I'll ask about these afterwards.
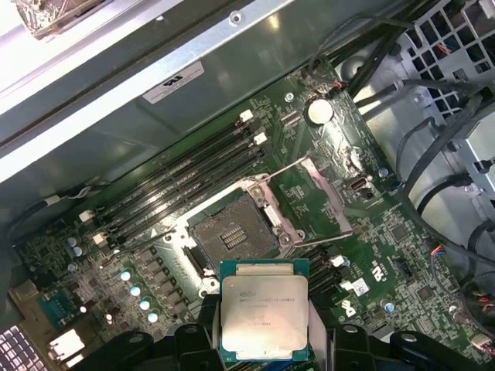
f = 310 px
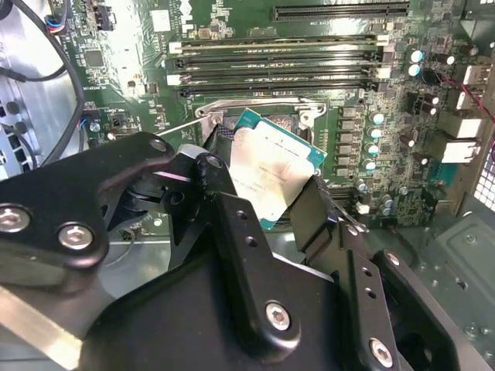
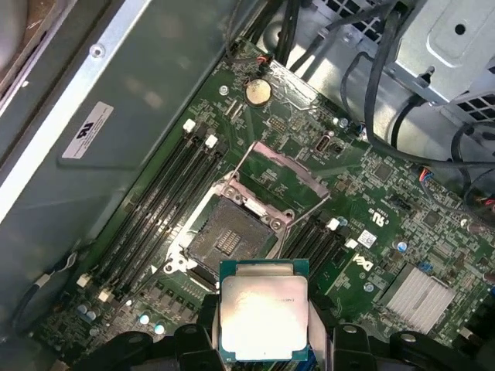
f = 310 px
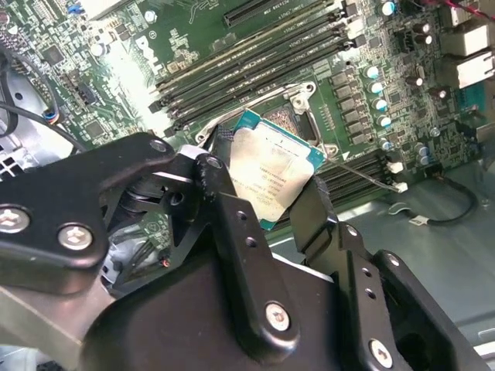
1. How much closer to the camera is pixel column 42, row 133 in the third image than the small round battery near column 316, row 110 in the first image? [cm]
14.7 cm
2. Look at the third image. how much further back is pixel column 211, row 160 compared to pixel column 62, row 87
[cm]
about 14.8 cm
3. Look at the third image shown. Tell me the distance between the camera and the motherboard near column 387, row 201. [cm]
about 25.8 cm
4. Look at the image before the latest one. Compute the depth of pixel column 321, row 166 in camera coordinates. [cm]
about 25.5 cm
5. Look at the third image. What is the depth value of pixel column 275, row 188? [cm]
about 25.5 cm
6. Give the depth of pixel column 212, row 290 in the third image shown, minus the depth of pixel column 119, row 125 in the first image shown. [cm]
10.3 cm
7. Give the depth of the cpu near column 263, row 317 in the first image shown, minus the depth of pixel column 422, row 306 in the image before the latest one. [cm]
-10.1 cm
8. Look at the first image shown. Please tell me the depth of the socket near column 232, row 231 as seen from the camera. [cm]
about 25.5 cm
